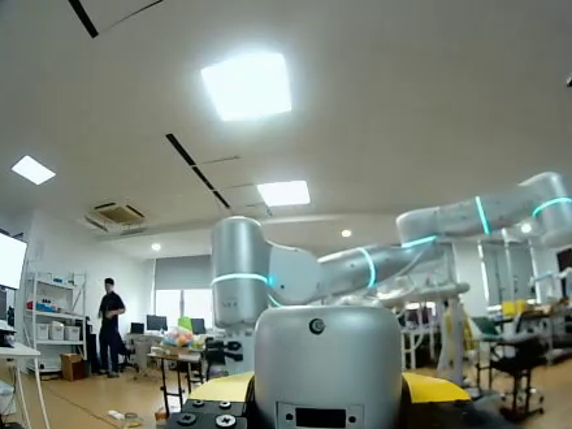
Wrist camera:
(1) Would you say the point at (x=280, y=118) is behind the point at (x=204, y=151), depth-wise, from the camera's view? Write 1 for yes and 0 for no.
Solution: 0
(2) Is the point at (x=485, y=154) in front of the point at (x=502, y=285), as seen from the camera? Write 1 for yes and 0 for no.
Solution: 1
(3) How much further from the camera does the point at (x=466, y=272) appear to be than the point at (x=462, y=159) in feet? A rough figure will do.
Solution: 5 ft
